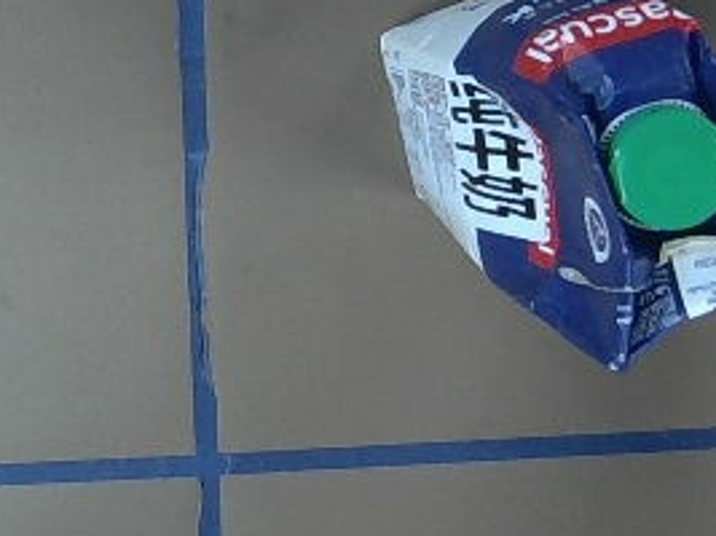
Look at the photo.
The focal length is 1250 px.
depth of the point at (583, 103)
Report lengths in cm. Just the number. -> 33.1
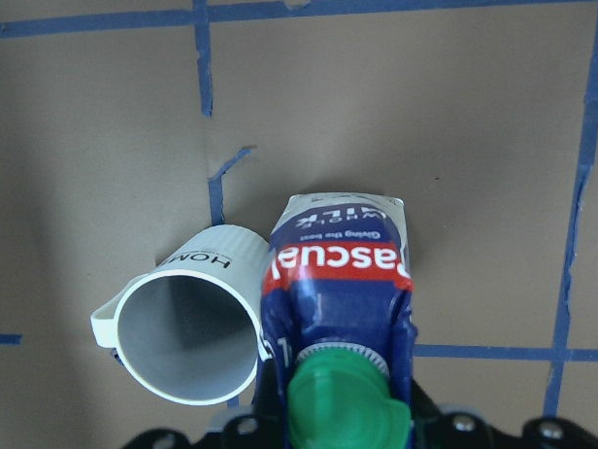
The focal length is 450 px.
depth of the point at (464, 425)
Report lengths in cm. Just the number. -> 10.8
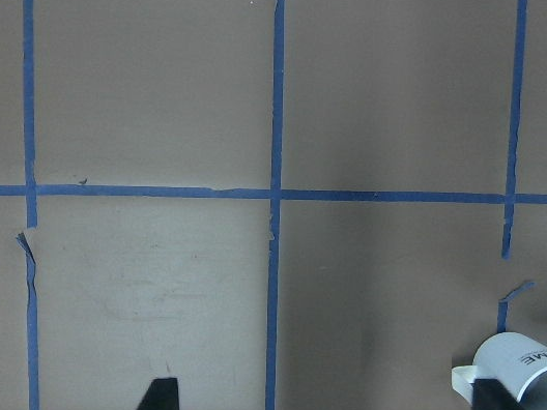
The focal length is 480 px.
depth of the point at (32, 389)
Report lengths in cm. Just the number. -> 48.7
